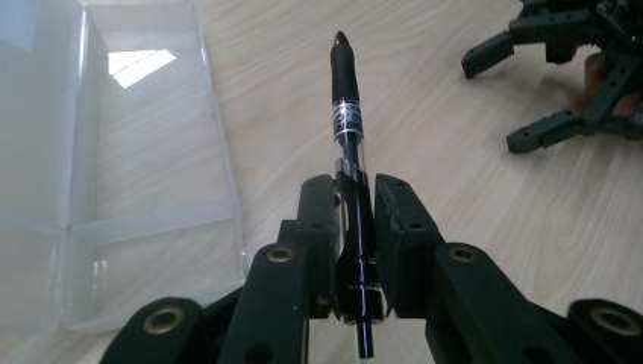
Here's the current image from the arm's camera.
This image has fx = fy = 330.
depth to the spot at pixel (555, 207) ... 8.7 in.
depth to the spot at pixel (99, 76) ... 8.4 in.
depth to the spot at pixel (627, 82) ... 8.1 in.
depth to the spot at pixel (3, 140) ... 6.5 in.
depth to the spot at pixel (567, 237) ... 8.2 in.
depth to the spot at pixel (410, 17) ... 12.7 in.
